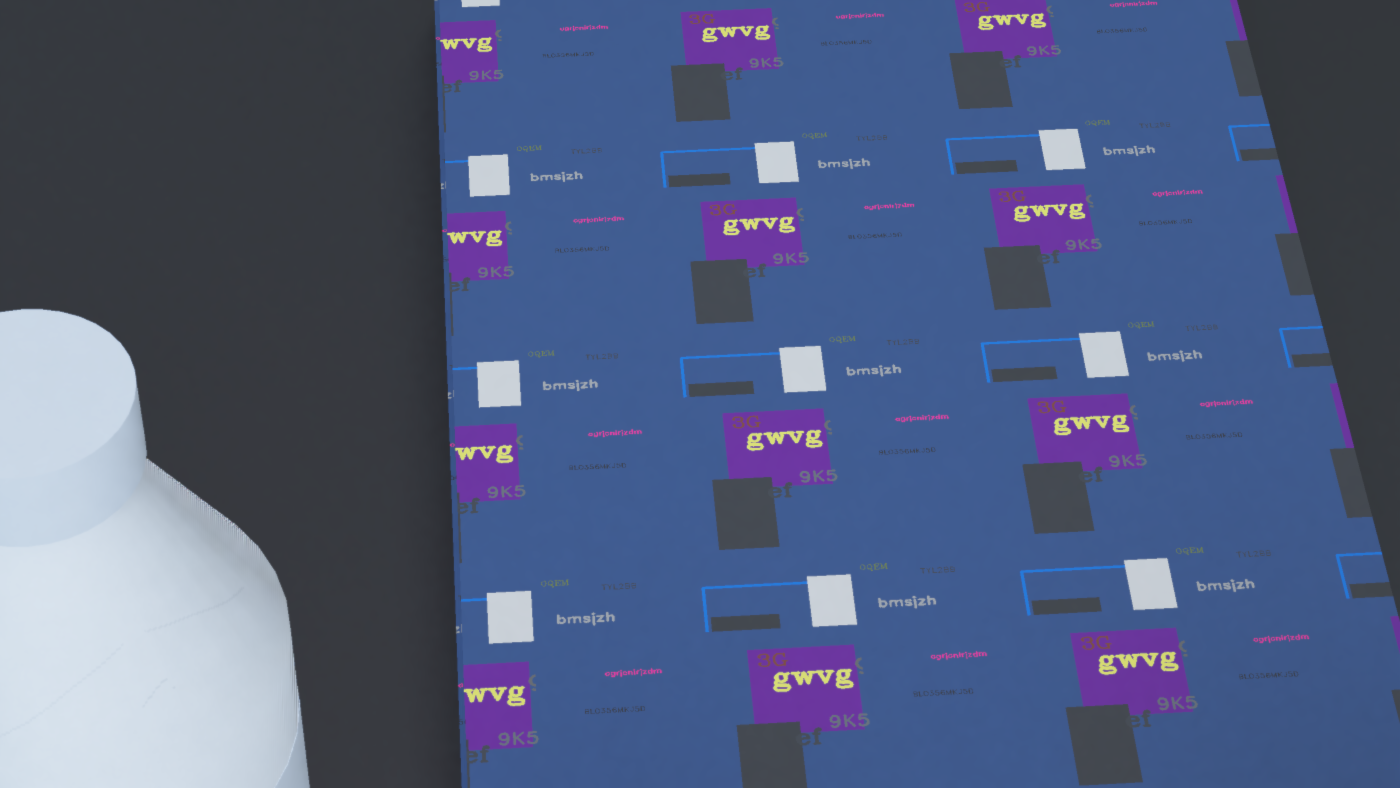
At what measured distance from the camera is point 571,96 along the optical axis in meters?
0.732

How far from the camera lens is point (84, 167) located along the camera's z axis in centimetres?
75.0

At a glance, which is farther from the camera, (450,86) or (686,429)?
(450,86)

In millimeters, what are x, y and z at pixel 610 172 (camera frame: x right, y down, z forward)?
(-17, -43, 717)

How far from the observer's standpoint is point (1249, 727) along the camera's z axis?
62.4cm

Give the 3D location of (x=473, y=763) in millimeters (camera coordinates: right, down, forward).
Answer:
(-38, 61, 618)

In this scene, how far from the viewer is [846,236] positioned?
705mm

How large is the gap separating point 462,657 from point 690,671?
1.54 inches

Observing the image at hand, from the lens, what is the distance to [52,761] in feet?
1.608

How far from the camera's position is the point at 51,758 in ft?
1.608

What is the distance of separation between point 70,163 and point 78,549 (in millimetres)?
280

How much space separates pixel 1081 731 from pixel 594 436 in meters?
0.107

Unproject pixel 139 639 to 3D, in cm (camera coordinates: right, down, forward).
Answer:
(-7.4, 3.2, 49.0)

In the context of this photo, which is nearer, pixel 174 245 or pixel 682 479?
pixel 682 479

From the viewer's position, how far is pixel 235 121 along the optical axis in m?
0.759

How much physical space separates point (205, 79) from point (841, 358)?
16.4 cm

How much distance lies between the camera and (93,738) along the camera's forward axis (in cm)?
49.0

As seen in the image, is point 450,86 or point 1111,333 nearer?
point 1111,333

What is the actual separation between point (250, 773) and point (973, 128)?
267 millimetres

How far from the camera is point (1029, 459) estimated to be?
666 millimetres

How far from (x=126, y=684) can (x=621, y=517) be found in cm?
17.8
